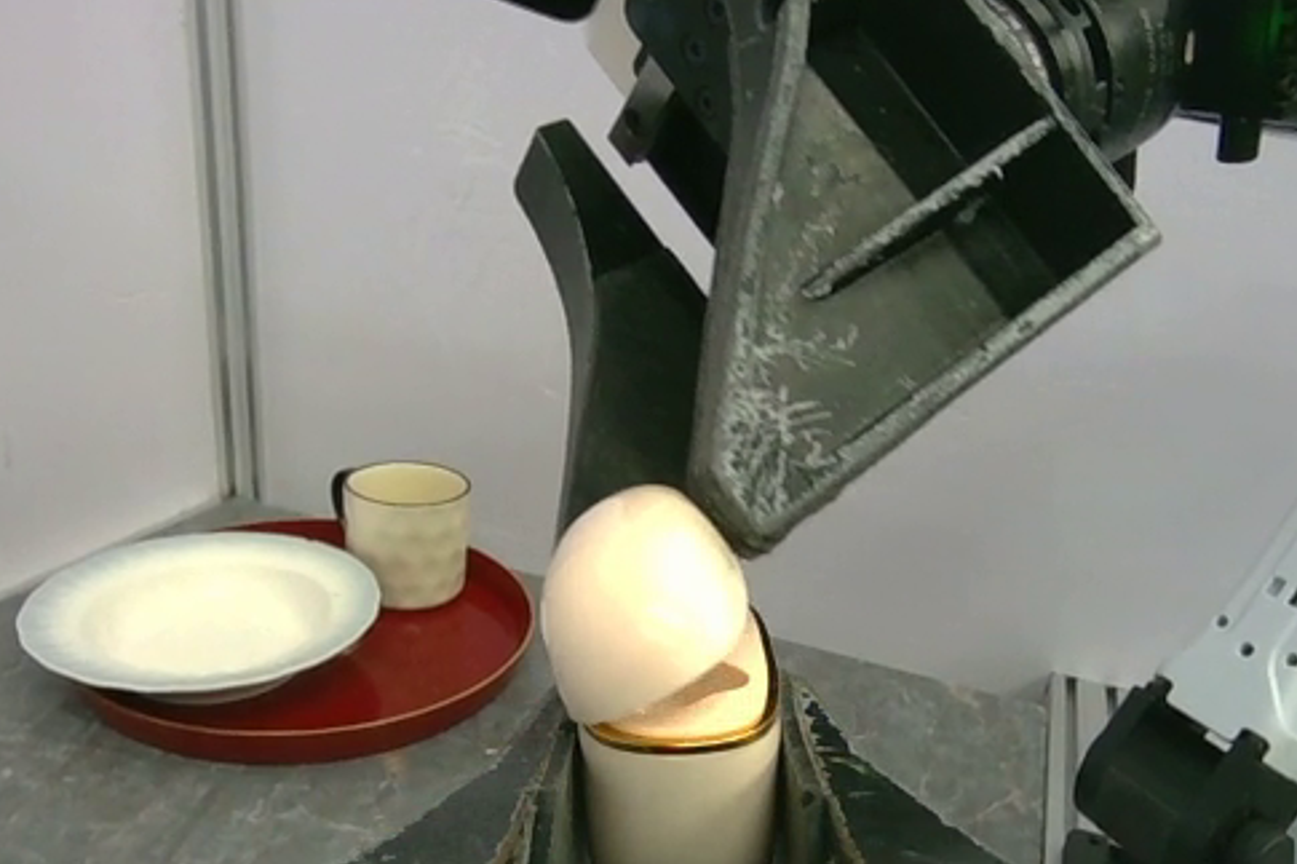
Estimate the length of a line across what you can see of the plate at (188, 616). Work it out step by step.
Physical size: about 20.4 cm
Edge pixels: (20, 617), (375, 617)
Size in pixels = 375 - 20 = 355 px
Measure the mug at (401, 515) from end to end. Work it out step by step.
Physical size: about 11.2 cm
Edge pixels: (401, 461), (401, 608)
Size in pixels = 608 - 461 = 147 px
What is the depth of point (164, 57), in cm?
78.1
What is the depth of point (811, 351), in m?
0.14
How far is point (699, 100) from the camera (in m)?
0.20
